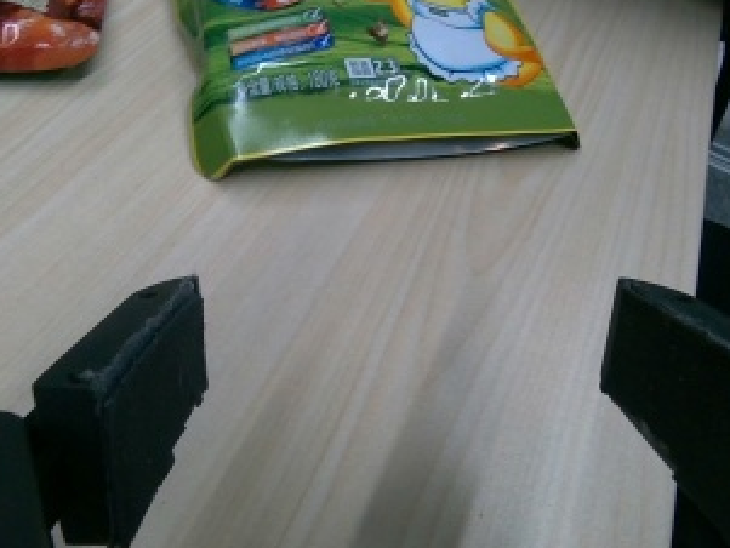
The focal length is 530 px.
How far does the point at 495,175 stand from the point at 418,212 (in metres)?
0.035

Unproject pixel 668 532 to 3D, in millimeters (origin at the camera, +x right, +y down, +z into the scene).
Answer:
(73, 63, 128)

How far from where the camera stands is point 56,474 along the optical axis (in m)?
0.062

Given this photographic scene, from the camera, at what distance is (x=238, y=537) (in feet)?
0.367

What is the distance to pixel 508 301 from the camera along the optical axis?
156mm

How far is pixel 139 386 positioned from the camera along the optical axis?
69 mm

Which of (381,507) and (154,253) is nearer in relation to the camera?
(381,507)

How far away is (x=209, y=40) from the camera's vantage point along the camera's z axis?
0.571 feet

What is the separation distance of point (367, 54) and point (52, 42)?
10.5 centimetres

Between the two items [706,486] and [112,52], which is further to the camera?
[112,52]

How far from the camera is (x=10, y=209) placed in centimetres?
14.4

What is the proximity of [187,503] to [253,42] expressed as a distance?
14.1 centimetres

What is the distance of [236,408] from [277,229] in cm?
5.5

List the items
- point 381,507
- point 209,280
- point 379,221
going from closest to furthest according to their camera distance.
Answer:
point 381,507 → point 209,280 → point 379,221

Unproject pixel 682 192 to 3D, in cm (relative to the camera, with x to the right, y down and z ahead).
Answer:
(11.8, -3.0, 19.6)

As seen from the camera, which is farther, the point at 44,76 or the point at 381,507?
the point at 44,76

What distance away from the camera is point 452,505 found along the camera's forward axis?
12.3 cm

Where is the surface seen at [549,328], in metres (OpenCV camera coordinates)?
(0.054, 0.016, 0.154)

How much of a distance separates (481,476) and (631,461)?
4.2 cm

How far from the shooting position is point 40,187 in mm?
149

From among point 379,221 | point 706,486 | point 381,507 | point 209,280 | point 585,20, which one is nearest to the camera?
point 706,486

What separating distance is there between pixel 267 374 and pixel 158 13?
0.500ft

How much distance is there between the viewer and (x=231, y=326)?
0.137 m
